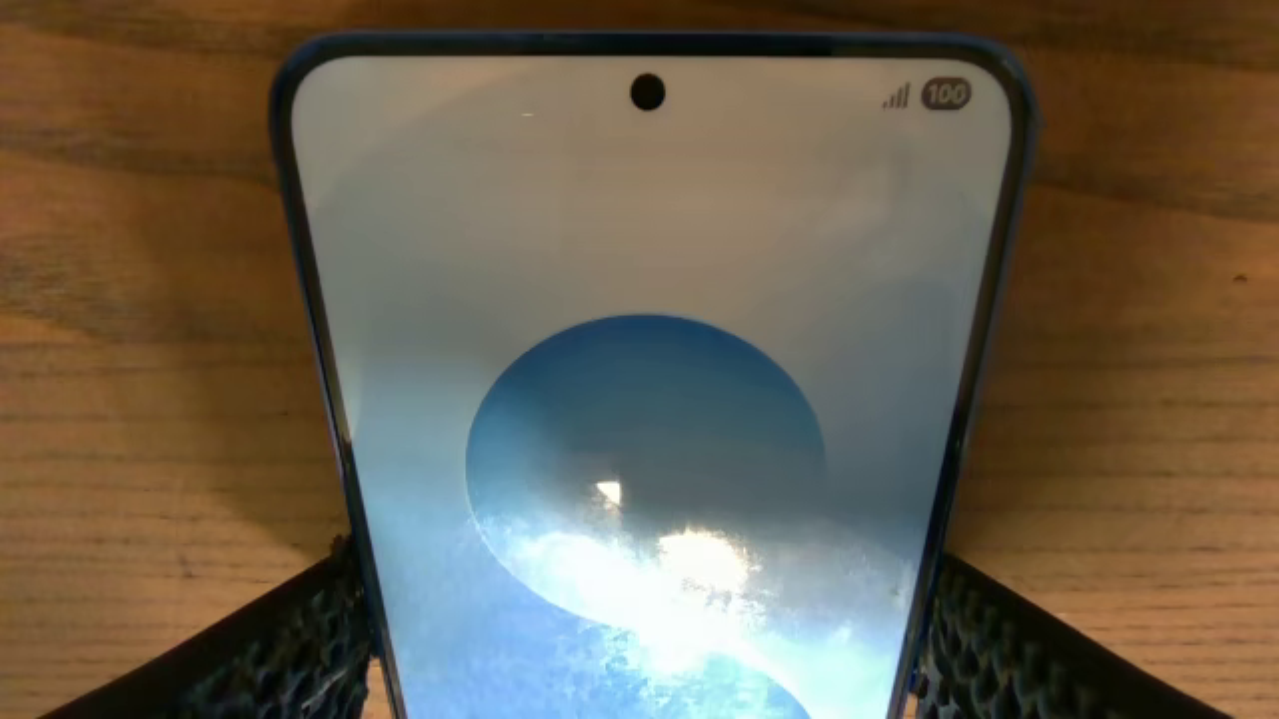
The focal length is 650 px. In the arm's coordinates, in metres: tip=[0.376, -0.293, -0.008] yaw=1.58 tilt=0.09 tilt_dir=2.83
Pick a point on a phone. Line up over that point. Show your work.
Phone: at (650, 236)
Where the gripper would land: (637, 589)
Gap right in the image: about 0.000 m
Gap up in the image: about 0.054 m
Image right, in the arm's axes = (cos(yaw), sin(yaw)) = (cos(1.58), sin(1.58)) = (-0.009, 1.000)
Image up, in the arm's axes = (-sin(yaw), cos(yaw)) = (-1.000, -0.009)
Move = gap right * image right + gap up * image up = 0.000 * (-0.009, 1.000) + 0.054 * (-1.000, -0.009) = (-0.054, 0.000) m
Target = tip + move = (0.376, -0.293) + (-0.054, 0.000) = (0.322, -0.293) m
Length of the move = sqrt((-0.054)^2 + 0.000^2) = 0.054 m
Lined up before the move (within 0.02 m)? 0.054 >= 0.02, so no
